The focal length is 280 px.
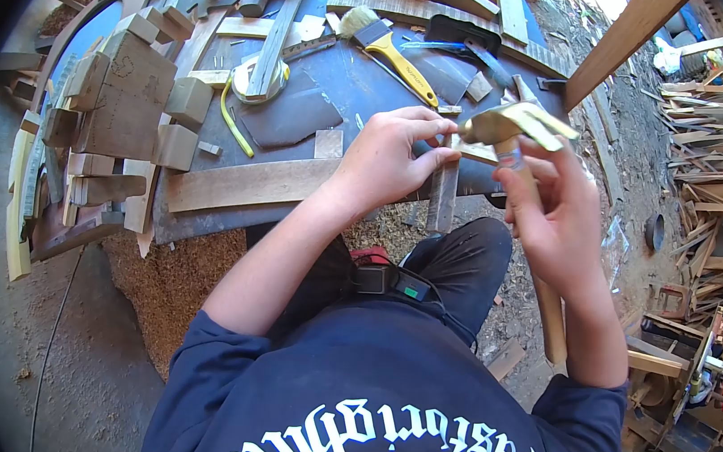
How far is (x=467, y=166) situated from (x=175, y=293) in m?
1.115

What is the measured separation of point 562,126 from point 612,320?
0.196 metres

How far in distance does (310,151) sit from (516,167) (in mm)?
222

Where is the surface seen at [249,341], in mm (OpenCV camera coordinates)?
(-123, 121, 260)

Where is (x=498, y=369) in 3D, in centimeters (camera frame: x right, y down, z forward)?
(69.5, 72.1, 113.9)

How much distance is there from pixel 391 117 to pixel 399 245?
0.863m

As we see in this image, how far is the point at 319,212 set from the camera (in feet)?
0.849

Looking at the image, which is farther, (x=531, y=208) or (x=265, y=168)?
(x=265, y=168)

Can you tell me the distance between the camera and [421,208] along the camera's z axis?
3.489 ft

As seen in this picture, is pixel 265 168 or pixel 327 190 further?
pixel 265 168

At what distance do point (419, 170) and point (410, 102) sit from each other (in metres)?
0.118

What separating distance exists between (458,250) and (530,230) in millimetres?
450

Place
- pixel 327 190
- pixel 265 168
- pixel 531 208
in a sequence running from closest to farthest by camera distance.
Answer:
pixel 531 208, pixel 327 190, pixel 265 168

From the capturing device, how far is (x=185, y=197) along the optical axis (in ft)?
0.971

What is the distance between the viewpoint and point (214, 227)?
312 mm

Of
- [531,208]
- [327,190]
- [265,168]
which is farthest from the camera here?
[265,168]

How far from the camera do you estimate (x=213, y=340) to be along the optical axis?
0.244m

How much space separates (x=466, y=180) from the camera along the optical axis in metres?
0.330

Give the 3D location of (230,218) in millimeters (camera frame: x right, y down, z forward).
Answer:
(-160, -11, 310)

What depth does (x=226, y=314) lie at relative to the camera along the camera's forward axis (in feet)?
0.882

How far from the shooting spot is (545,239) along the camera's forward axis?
0.174m

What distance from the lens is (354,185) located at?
25.3 centimetres

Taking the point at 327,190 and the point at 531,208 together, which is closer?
the point at 531,208
